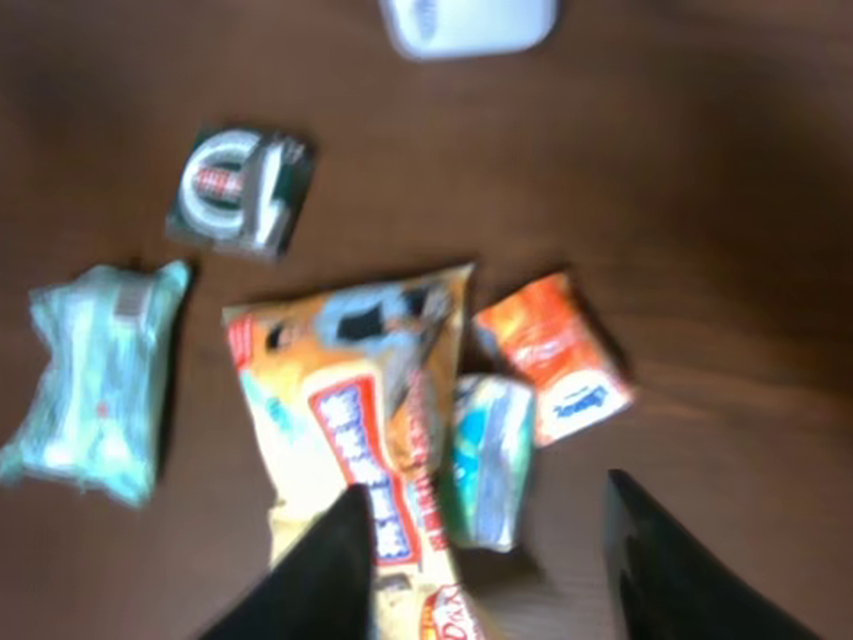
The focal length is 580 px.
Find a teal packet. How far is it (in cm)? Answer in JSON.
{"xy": [84, 441], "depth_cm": 28.3}
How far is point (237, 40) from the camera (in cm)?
36.1
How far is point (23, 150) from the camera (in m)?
0.360
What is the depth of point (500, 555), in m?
0.289
